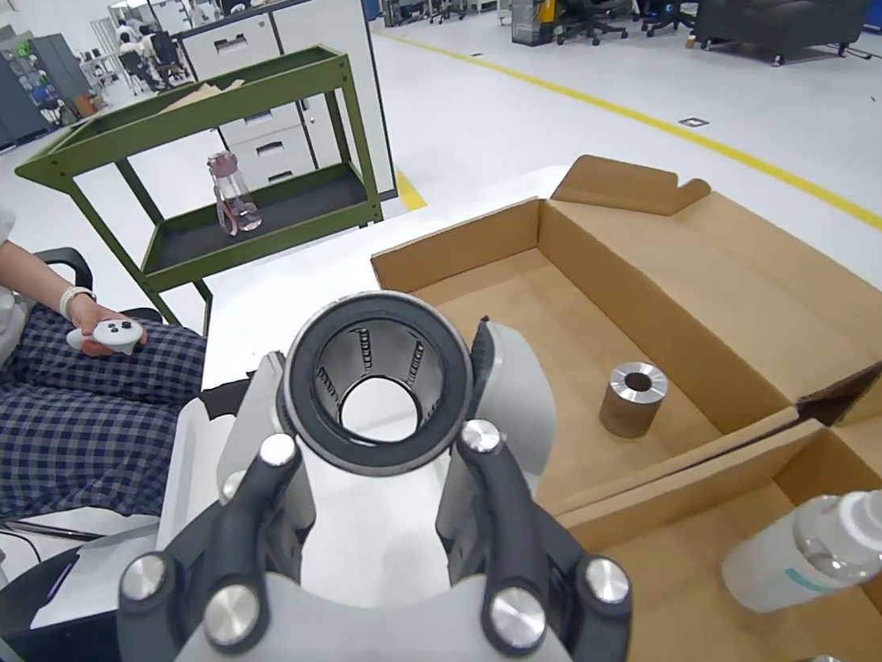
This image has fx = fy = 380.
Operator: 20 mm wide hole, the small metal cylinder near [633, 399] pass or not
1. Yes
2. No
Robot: 2
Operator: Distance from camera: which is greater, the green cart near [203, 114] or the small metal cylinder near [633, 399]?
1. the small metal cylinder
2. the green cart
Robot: 2
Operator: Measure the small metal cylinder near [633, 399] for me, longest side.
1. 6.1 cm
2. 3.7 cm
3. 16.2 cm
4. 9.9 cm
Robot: 1
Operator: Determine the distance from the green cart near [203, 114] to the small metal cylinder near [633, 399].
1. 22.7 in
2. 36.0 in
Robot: 2
